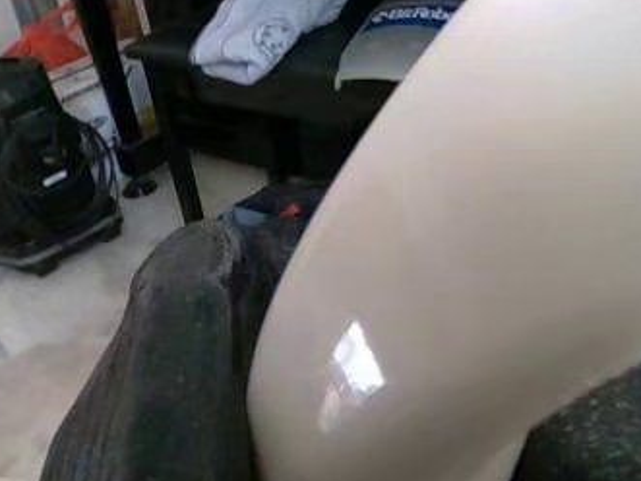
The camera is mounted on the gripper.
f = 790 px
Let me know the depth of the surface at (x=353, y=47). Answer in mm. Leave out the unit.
1070
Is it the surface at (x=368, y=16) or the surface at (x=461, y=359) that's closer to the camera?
surface at (x=461, y=359)
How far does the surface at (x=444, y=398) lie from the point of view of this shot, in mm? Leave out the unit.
82
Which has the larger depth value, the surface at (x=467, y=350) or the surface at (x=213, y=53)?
surface at (x=213, y=53)
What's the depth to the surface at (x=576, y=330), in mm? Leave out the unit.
77
